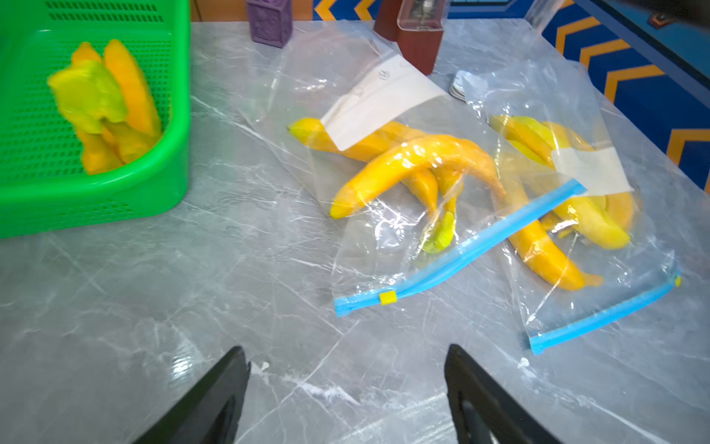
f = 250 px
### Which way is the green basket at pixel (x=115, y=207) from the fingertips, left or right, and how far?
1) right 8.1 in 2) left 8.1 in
2)

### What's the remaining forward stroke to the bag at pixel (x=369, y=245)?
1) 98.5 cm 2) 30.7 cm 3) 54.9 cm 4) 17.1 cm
4)

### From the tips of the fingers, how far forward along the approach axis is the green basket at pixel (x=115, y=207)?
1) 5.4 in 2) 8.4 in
1)

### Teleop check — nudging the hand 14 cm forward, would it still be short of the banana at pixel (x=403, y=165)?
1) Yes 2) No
1)

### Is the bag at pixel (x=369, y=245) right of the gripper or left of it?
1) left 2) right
2)

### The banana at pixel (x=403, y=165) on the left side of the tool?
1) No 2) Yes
1)

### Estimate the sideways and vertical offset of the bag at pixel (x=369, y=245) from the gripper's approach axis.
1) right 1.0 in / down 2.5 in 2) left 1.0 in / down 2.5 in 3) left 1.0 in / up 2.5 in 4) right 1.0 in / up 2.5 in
1)

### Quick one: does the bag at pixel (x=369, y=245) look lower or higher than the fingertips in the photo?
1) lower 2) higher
2)

